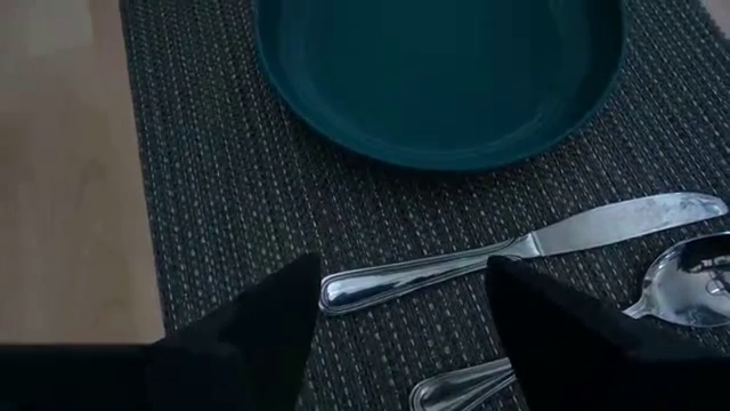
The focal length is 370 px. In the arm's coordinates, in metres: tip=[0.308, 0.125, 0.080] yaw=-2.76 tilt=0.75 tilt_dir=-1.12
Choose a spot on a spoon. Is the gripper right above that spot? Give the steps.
Spoon: pixel (686, 284)
Where the gripper would land: (398, 307)
Error right in the image ≈ 0.133 m
Error up in the image ≈ 0.008 m
Image right, in the arm's axes = (cos(yaw), sin(yaw)) = (cos(-2.76), sin(-2.76)) = (-0.928, -0.372)
Image up, in the arm's axes = (-sin(yaw), cos(yaw)) = (0.372, -0.928)
Move = error right × image right + error up × image up = 0.133 × (-0.928, -0.372) + 0.008 × (0.372, -0.928) = (-0.120, -0.057) m
Goal = tip + move = (0.308, 0.125) + (-0.120, -0.057) = (0.188, 0.068) m
Length of the move = √((-0.120)² + (-0.057)²) = 0.133 m
Lined up (within 0.02 m)? 0.133 ≥ 0.02, so no
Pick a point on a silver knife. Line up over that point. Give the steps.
Silver knife: pixel (358, 289)
Where the gripper would land: (398, 307)
Error right in the image ≈ -0.019 m
Error up in the image ≈ 0.008 m
Image right, in the arm's axes = (cos(yaw), sin(yaw)) = (cos(-2.76), sin(-2.76)) = (-0.928, -0.372)
Image up, in the arm's axes = (-sin(yaw), cos(yaw)) = (0.372, -0.928)
Move = error right × image right + error up × image up = -0.019 × (-0.928, -0.372) + 0.008 × (0.372, -0.928) = (0.021, 0.000) m
Goal = tip + move = (0.308, 0.125) + (0.021, 0.000) = (0.329, 0.125) m
Length of the move = √(0.021² + 0.000²) = 0.021 m
Lined up to begin with (within 0.02 m)? 0.021 ≥ 0.02, so no
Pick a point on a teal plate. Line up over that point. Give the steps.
Teal plate: pixel (441, 85)
Where the gripper would land: (398, 307)
Error right in the image ≈ 0.029 m
Error up in the image ≈ 0.127 m
Image right, in the arm's axes = (cos(yaw), sin(yaw)) = (cos(-2.76), sin(-2.76)) = (-0.928, -0.372)
Image up, in the arm's axes = (-sin(yaw), cos(yaw)) = (0.372, -0.928)
Move = error right × image right + error up × image up = 0.029 × (-0.928, -0.372) + 0.127 × (0.372, -0.928) = (0.020, -0.129) m
Goal = tip + move = (0.308, 0.125) + (0.020, -0.129) = (0.328, -0.004) m
Length of the move = √(0.020² + (-0.129)²) = 0.131 m
Lined up to begin with (within 0.02 m)? 0.131 ≥ 0.02, so no
